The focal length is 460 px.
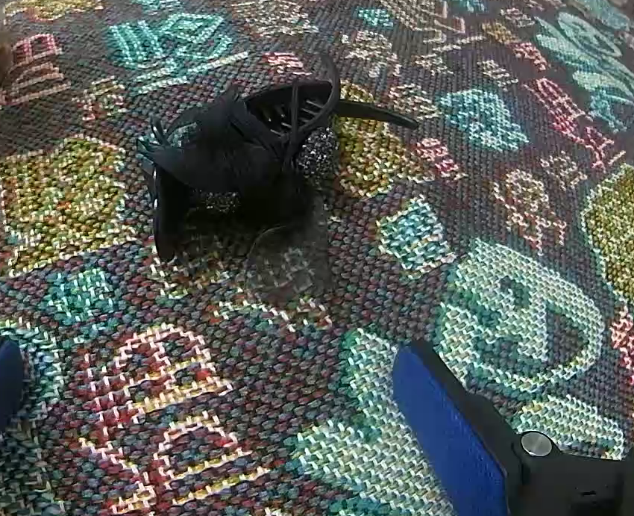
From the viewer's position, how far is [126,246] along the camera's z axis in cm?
12.8

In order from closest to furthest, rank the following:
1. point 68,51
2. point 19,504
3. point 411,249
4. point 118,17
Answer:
1. point 19,504
2. point 411,249
3. point 68,51
4. point 118,17

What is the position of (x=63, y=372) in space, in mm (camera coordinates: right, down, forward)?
(-64, 31, 105)

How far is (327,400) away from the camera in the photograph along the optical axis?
0.115 meters

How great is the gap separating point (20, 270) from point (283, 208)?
8.1 centimetres

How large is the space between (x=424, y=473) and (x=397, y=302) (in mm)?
50

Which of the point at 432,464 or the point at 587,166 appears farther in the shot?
the point at 587,166

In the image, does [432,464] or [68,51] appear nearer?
[432,464]

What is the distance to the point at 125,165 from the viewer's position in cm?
14.4

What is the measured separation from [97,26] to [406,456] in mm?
219

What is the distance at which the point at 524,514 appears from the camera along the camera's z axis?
0.062 meters

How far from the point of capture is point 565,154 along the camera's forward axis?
0.648 feet

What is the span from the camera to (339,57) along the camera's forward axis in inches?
7.84

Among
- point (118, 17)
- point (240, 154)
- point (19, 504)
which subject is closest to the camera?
point (19, 504)

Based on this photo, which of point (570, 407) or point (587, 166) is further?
point (587, 166)

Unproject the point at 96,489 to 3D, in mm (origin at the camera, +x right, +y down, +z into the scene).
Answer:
(-49, 57, 92)

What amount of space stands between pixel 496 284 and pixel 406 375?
0.173ft

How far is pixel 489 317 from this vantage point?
0.454 ft

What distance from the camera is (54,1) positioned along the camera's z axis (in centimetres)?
19.2

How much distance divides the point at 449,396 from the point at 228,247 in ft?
0.249

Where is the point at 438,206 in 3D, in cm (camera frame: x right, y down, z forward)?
(4.3, -1.7, 15.7)

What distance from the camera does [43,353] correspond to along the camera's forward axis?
0.105 m

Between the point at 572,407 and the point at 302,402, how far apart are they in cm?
8.9
